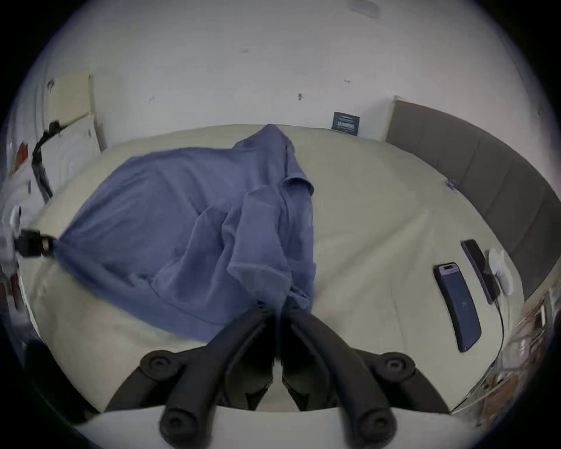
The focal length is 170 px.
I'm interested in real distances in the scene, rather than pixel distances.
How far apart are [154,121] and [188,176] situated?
1060 millimetres

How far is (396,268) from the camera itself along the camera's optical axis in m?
0.184

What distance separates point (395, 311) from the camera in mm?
142

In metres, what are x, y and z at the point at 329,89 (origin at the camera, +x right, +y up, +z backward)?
(0.288, 0.793, -0.735)

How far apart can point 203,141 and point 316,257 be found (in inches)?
23.59

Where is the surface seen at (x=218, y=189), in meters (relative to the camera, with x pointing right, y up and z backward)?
(-0.102, 0.059, -0.257)

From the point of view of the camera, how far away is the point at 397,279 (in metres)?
0.171

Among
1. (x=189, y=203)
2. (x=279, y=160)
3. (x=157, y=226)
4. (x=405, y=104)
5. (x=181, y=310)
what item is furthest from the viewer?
(x=405, y=104)

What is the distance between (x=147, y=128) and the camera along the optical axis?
798mm

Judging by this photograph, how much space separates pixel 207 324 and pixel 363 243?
21.1 centimetres

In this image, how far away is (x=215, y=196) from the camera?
0.799 ft

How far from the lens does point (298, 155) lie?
431 millimetres

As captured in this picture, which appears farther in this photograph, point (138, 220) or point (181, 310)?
point (138, 220)

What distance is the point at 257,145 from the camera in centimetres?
36.8

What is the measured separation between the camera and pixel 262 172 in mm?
294

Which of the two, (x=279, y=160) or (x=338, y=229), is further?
(x=279, y=160)

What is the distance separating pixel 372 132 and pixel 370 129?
0.028 metres

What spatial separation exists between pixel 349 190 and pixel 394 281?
0.198m

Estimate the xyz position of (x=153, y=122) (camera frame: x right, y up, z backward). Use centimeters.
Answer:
(-88.4, 70.8, -78.2)

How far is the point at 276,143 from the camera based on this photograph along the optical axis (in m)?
0.346

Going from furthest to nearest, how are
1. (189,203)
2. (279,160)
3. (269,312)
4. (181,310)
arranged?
(279,160) → (189,203) → (181,310) → (269,312)

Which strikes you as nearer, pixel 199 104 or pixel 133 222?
pixel 133 222

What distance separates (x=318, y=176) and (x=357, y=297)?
0.860 ft
